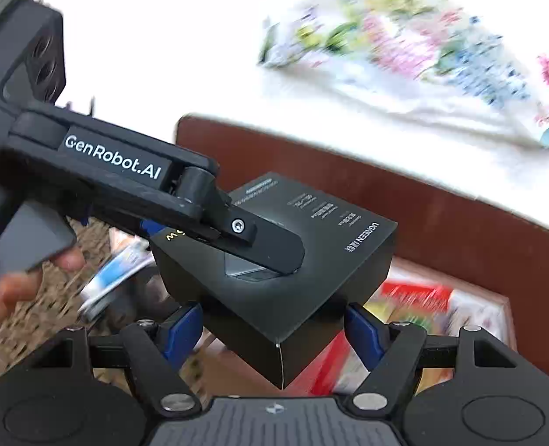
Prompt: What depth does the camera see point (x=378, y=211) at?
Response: 43.4 cm

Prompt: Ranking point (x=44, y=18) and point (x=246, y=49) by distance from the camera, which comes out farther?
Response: Point (x=246, y=49)

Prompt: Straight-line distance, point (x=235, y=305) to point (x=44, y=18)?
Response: 16.3 cm

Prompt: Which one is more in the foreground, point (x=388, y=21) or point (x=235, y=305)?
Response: Point (x=235, y=305)

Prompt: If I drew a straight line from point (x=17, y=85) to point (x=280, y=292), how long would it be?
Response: 15.7 cm

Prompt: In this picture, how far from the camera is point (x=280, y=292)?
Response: 12.0 cm

